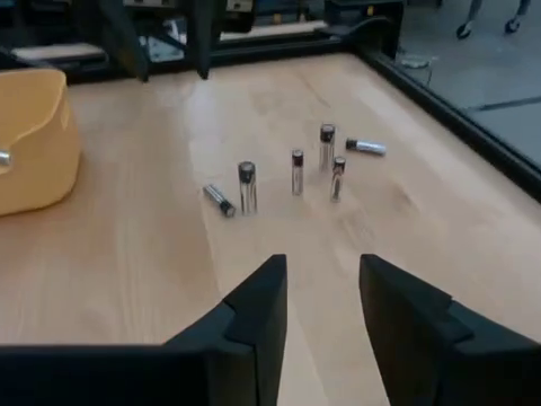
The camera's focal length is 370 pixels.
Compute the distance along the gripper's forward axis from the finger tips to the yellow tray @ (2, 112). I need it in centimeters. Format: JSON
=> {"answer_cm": 28.5}
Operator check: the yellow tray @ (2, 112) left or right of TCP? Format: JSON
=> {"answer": "left"}
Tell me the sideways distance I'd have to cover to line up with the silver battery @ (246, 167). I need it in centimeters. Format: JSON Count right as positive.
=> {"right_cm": -4.6}
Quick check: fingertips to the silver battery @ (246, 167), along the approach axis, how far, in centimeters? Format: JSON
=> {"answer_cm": 18.9}
